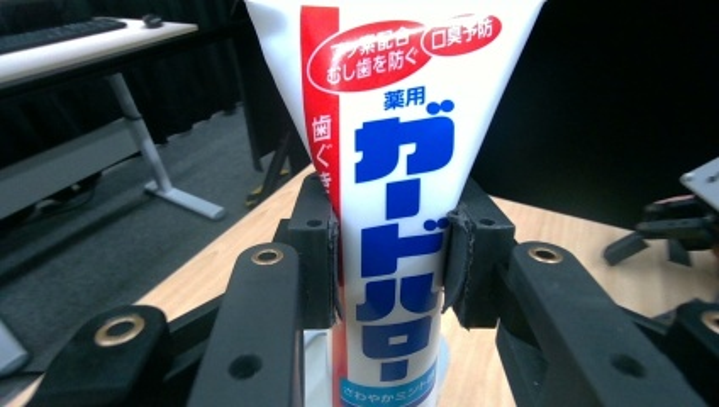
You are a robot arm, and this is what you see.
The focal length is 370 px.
how far away is the white toothpaste tube @ (385, 170) from the camera in this shot
Use cm. -> Approximately 8.3cm.
How far does the surface at (311, 136) lie from the point of view of this shot? Use cm. -> It's about 8.3cm away.
Compared with the surface at (411, 163), is the surface at (61, 107) closer to the camera? Write 1 for yes and 0 for no. -> 0
Is the surface at (453, 345) farther from the camera than the surface at (402, 206), or is it the other way around? -> The surface at (453, 345) is deeper.
What's the depth of the surface at (245, 128) in this frame? Use cm. -> I'd say 232.7cm.
Give me the range from the camera to the surface at (58, 99). Use cm. -> The depth is 138.1cm.
If I drew a straight line from the surface at (58, 99) to the white toothpaste tube @ (385, 170), how long would it be? Use cm. -> Approximately 177.4cm.
